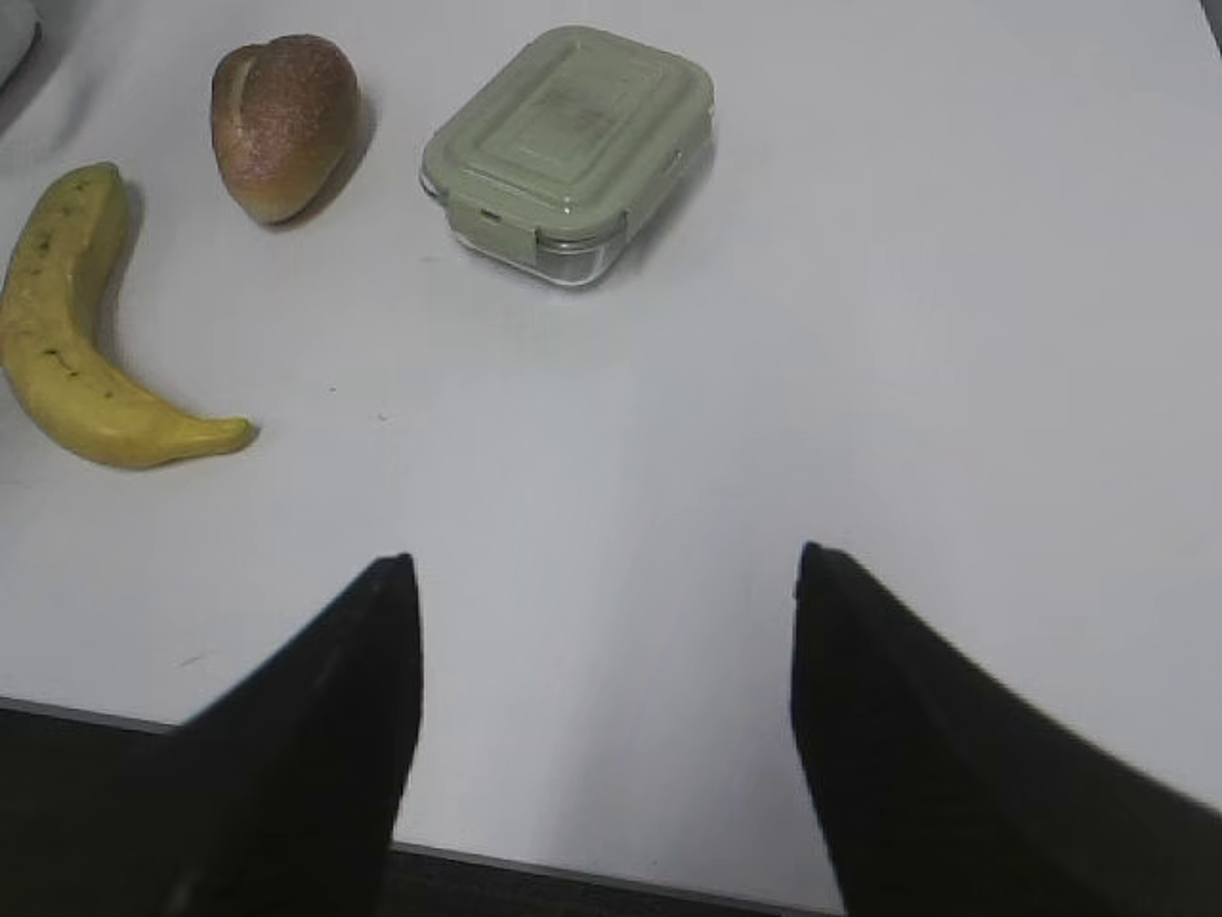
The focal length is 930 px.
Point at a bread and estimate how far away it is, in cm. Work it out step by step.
Pixel: (287, 96)
Endpoints: (285, 37), (285, 218)
Size in pixels = 218 - 37 = 181 px
Real size ≈ 9.2 cm
Depth = focal length · real size / size in pixels = 930 · 9.2 / 181 = 47.3 cm
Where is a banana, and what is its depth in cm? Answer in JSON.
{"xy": [86, 405], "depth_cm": 37.5}
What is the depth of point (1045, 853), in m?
0.061
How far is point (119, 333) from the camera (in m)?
0.437
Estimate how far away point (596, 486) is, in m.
0.394
